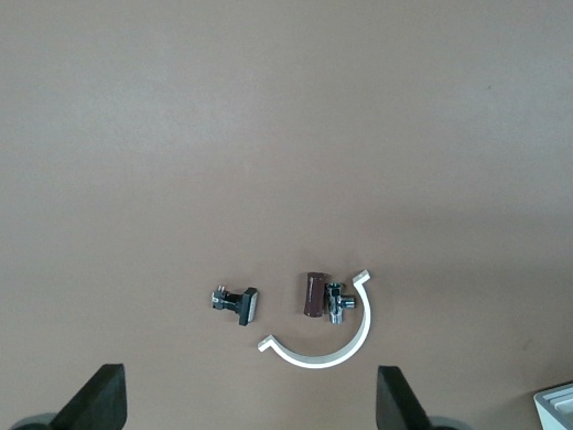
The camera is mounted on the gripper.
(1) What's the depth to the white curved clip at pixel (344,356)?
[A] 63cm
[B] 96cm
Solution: A
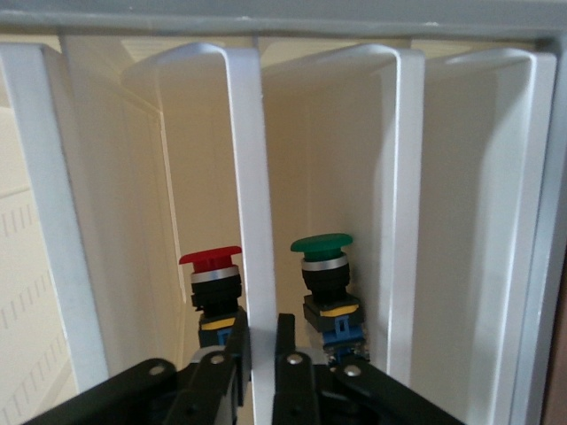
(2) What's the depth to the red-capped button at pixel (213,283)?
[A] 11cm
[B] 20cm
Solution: B
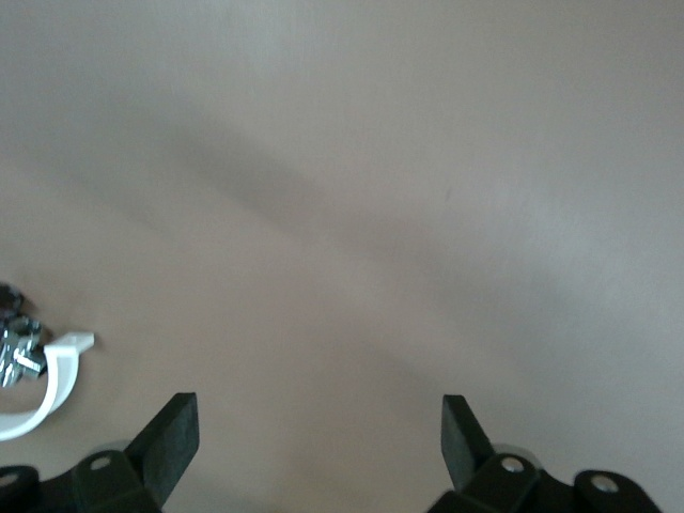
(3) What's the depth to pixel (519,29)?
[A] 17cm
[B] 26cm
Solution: B
